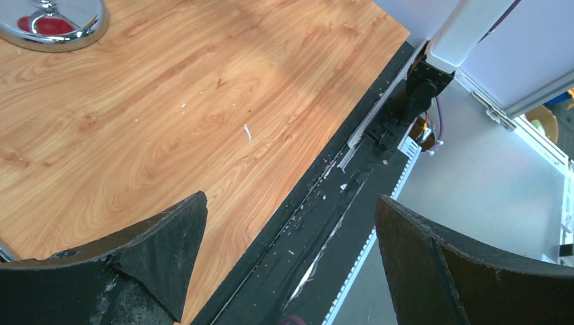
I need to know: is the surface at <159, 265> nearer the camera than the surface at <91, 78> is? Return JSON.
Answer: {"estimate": true}
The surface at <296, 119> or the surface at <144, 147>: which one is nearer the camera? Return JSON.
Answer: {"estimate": "surface at <144, 147>"}
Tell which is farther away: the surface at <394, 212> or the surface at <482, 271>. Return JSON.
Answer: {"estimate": "surface at <394, 212>"}
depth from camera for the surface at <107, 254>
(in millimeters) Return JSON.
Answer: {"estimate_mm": 73}
